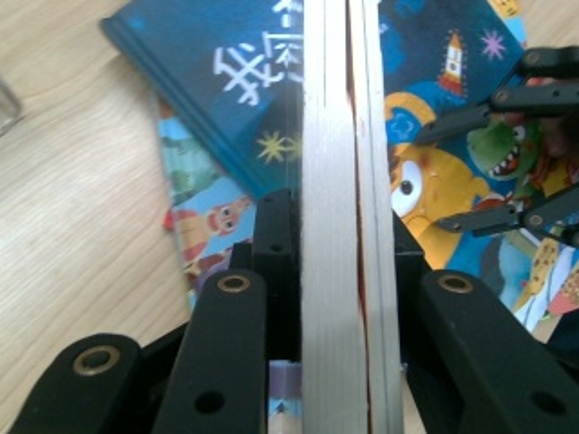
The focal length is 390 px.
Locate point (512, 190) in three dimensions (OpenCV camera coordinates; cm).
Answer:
(14.4, -1.7, 25.6)

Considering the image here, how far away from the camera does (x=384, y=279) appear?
74mm

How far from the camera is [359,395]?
0.068 m

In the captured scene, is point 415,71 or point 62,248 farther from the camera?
point 415,71

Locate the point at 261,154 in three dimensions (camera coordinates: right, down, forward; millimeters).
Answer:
(-15, -32, 204)

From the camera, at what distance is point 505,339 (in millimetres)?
61

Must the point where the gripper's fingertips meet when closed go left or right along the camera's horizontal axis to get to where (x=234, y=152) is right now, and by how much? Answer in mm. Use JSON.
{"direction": "left", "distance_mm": 35}

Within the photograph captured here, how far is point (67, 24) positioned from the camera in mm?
208

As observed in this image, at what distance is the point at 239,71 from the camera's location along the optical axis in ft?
0.674

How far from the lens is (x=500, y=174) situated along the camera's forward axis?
25.4 centimetres

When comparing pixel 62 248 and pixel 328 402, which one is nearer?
pixel 328 402

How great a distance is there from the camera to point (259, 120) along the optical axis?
206mm

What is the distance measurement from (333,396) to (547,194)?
0.261 meters

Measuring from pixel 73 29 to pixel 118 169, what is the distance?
80mm

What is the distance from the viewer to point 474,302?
0.070 metres

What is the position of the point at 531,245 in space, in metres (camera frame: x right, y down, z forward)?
(0.155, 0.018, 0.255)

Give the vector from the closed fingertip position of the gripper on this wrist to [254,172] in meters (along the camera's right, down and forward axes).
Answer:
(-0.025, -0.025, 0.090)

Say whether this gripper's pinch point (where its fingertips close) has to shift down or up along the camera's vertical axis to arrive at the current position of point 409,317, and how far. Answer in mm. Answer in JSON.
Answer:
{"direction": "down", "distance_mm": 19}

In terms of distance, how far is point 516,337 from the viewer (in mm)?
61

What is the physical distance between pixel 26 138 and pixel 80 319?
9.6 centimetres

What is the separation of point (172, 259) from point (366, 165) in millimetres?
158

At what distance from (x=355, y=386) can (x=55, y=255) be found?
180 mm

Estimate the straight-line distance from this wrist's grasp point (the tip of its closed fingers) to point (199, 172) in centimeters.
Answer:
10.7

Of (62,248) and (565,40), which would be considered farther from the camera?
(565,40)

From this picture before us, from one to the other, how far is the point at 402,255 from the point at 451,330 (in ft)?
0.065

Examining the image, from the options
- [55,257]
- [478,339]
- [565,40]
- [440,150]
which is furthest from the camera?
[565,40]

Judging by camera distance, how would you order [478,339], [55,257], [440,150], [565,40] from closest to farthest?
[478,339] < [55,257] < [440,150] < [565,40]
